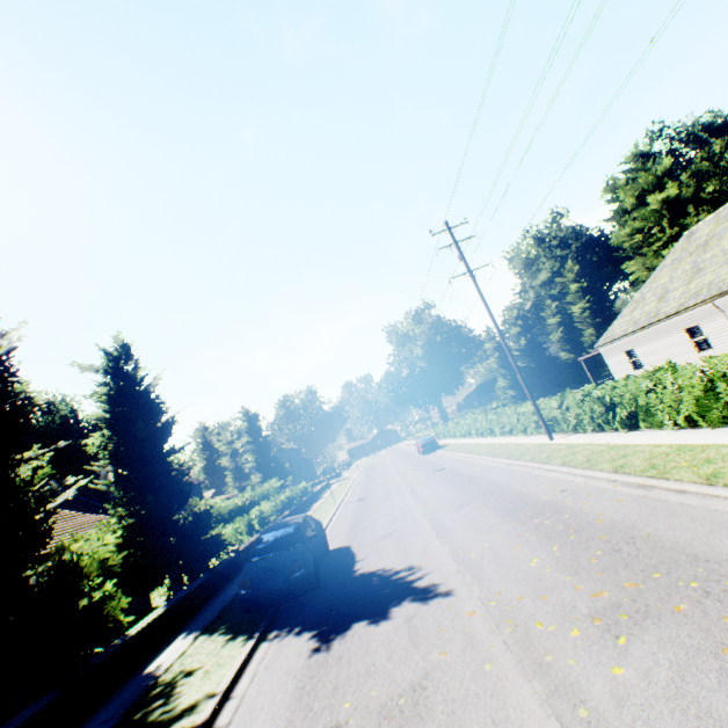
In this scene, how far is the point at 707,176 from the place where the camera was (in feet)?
191

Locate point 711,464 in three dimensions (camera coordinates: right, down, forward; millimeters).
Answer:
(6883, 1997, 7383)

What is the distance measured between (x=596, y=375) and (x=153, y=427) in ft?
185

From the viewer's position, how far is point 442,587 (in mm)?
6869

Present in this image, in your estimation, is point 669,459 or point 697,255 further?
point 697,255

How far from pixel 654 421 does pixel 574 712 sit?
36.0 feet

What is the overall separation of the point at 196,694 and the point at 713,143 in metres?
88.9

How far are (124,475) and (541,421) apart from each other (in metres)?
17.5

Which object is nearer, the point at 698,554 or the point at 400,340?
the point at 698,554

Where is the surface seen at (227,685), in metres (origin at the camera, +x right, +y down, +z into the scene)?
(-2.27, 5.37, 6.14)

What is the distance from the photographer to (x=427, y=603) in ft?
21.2

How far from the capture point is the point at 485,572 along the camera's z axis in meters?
6.80

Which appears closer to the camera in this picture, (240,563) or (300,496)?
(240,563)

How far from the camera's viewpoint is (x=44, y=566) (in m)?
8.70

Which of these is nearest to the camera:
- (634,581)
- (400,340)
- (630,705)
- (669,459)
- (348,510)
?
(630,705)

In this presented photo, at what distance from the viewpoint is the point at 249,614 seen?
9.22 meters

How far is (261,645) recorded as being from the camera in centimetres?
749

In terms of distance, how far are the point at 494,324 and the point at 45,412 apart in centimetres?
6030

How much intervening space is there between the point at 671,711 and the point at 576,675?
0.86 m

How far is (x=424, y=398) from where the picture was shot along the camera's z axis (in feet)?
220

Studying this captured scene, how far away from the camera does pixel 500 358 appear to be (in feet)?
168

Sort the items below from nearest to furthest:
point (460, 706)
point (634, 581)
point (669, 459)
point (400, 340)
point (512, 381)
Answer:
point (460, 706) → point (634, 581) → point (669, 459) → point (512, 381) → point (400, 340)

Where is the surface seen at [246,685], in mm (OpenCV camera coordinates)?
(-1954, 5357, 6133)
